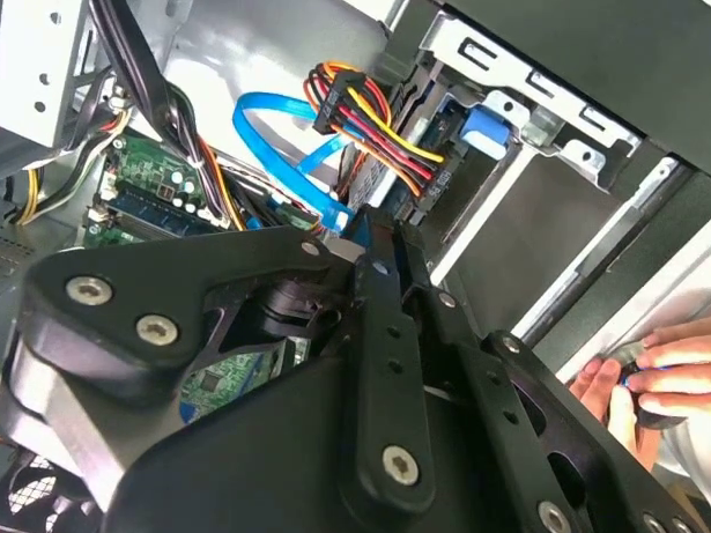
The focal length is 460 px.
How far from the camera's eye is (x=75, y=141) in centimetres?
23.8

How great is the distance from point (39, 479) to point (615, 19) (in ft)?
1.391

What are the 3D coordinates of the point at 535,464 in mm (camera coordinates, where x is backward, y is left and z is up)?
(-74, -29, -32)

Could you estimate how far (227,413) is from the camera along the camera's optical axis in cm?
6.7

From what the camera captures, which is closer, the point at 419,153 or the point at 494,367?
the point at 494,367

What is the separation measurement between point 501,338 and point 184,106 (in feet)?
0.669

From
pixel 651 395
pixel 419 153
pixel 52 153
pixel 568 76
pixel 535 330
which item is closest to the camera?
pixel 568 76

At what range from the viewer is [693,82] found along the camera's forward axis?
0.140 meters

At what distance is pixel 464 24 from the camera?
0.135 metres

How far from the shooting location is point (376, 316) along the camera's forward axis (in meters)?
0.092

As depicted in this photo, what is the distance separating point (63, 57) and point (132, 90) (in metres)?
0.069

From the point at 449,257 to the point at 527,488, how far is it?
12.9 cm

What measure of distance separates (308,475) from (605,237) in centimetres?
15.7

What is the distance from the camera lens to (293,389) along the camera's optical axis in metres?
0.076

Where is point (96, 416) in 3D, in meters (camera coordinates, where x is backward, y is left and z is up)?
(-0.063, 0.036, -0.021)

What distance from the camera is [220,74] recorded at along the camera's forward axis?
299 mm

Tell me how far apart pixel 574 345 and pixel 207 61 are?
27.1 cm

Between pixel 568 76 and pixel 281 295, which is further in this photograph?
pixel 568 76

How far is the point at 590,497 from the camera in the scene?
0.288 ft

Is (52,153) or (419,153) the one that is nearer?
(419,153)

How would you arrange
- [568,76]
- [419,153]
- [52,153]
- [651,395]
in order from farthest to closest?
[651,395], [52,153], [419,153], [568,76]

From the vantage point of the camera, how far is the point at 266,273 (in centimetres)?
9.6

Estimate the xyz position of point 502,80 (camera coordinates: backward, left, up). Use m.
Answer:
(-0.144, -0.046, 0.059)
